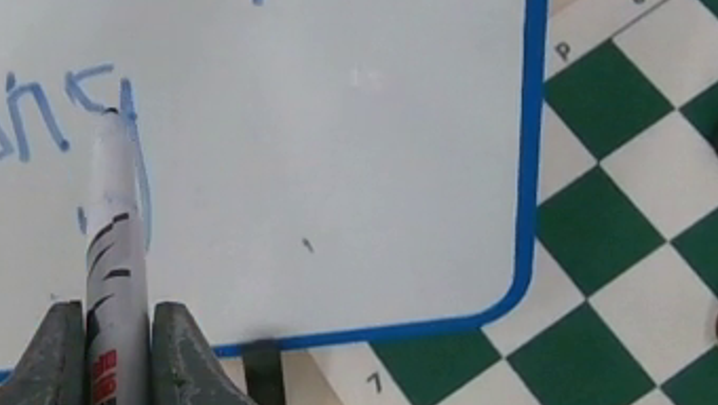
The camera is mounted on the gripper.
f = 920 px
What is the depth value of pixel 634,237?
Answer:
0.361 meters
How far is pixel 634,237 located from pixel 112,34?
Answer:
0.208 meters
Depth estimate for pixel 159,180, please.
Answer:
0.277 meters
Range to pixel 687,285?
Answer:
0.357 meters
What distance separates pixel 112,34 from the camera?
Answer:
0.251 meters
